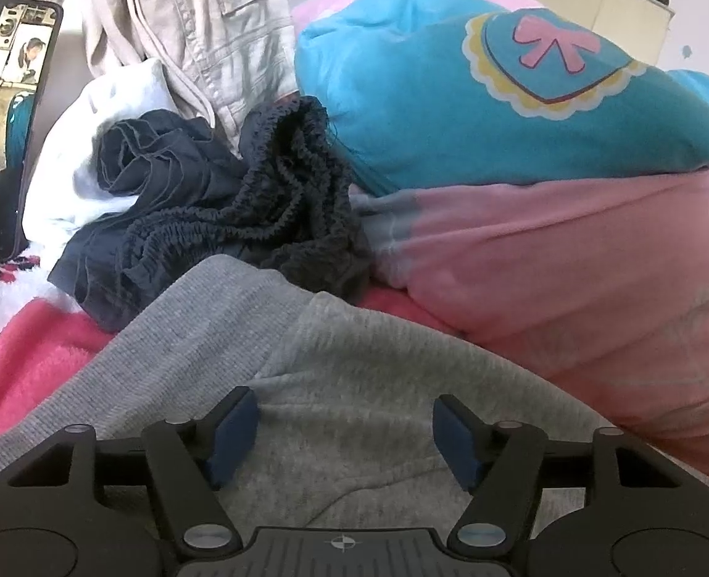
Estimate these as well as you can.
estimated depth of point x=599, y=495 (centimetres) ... 7
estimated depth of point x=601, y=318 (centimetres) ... 26
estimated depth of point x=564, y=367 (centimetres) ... 29
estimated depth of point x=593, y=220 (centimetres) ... 26
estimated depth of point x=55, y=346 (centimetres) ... 18
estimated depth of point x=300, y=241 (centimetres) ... 24
